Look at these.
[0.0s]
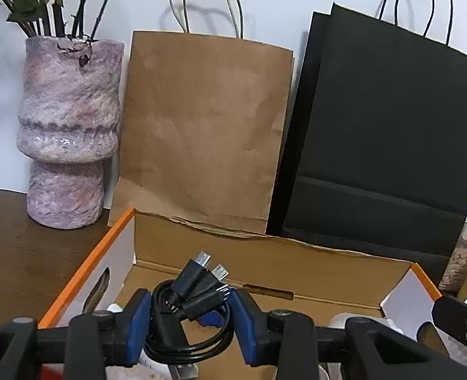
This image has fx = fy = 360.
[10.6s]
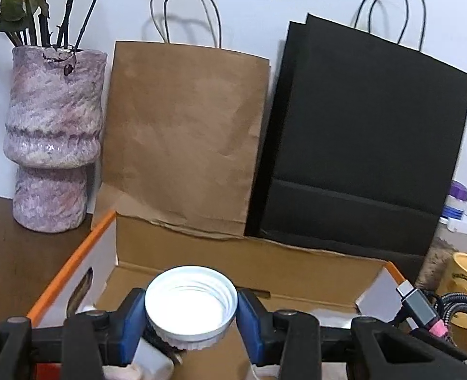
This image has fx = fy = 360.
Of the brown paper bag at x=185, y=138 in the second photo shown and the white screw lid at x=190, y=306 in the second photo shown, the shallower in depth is the white screw lid.
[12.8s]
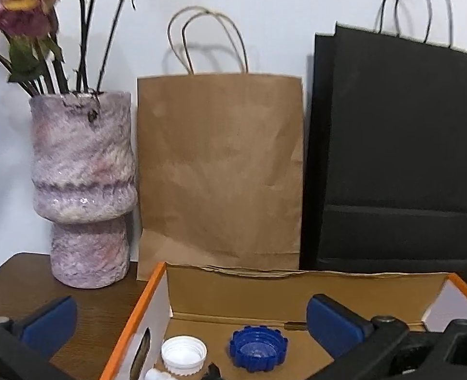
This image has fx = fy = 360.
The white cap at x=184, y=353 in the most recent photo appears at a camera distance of 0.30 metres.
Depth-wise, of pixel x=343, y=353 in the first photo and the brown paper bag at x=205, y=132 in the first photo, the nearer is pixel x=343, y=353 in the first photo.
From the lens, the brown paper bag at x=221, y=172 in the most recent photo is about 0.43 metres away.
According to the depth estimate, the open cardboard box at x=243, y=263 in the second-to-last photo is 0.40 metres from the camera.
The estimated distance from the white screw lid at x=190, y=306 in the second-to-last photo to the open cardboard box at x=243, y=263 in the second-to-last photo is 0.27 metres.
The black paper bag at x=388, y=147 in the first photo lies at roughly 0.40 metres from the camera.
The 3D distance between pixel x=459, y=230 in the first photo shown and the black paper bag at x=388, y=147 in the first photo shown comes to 0.17 metres.
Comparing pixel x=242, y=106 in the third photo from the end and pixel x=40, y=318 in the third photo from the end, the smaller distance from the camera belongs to pixel x=40, y=318 in the third photo from the end.
